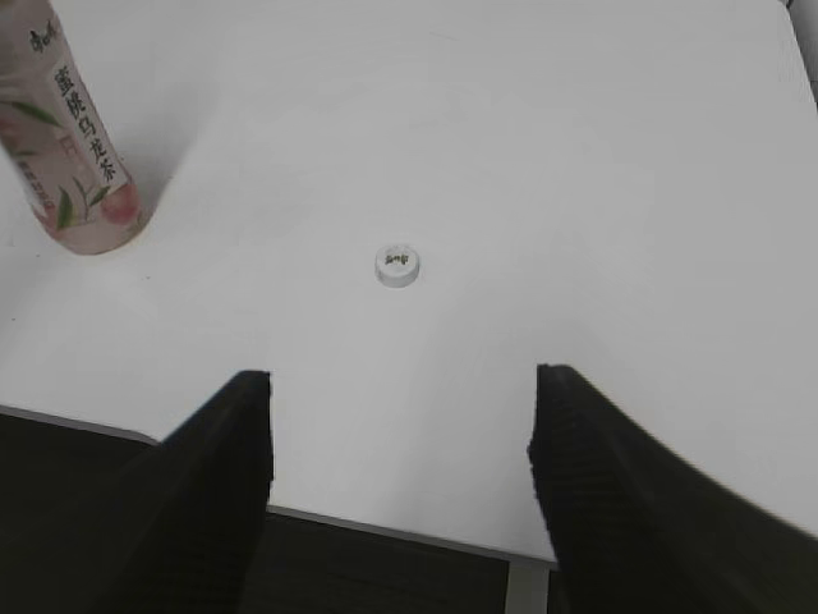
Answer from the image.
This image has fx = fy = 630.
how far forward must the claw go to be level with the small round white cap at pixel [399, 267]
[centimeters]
about 28.5 centimeters
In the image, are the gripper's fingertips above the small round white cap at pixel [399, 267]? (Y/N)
N
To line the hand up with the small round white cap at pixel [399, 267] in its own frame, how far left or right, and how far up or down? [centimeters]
right 0.1 centimeters, down 9.0 centimeters
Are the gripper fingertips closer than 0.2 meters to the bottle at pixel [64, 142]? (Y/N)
N
